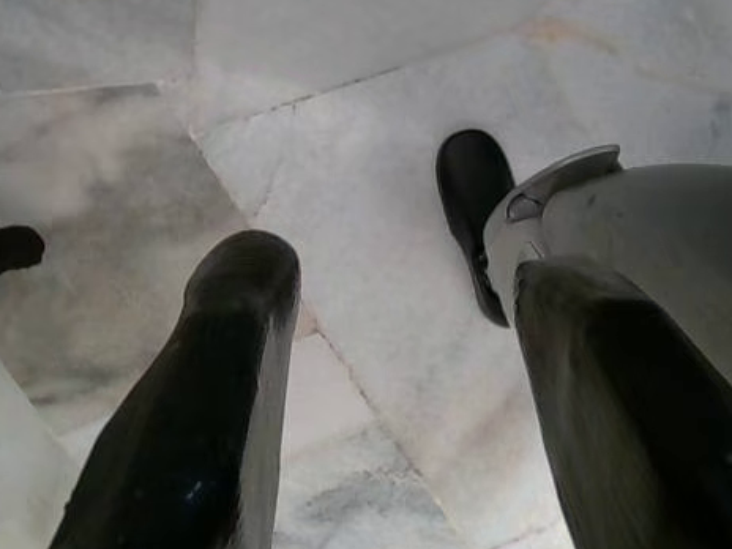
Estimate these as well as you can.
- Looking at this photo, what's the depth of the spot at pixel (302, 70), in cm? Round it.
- About 60 cm.
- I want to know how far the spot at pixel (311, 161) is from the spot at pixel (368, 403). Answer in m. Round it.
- About 0.25 m.
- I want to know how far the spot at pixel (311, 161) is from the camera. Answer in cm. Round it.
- About 61 cm.
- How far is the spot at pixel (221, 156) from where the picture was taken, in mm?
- About 619 mm.
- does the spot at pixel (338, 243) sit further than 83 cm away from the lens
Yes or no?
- No.
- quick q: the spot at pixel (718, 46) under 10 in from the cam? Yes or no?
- No.
